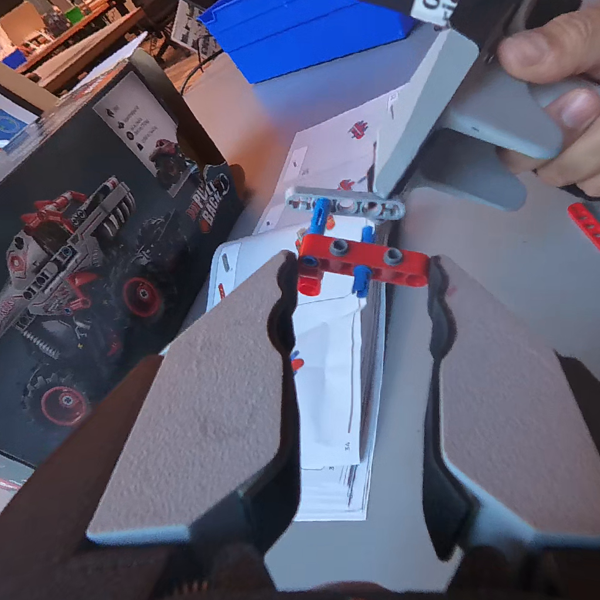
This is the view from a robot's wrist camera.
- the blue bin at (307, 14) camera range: 22.0 inches
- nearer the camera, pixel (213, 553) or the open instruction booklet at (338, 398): pixel (213, 553)
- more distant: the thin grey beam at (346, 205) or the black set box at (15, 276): the black set box
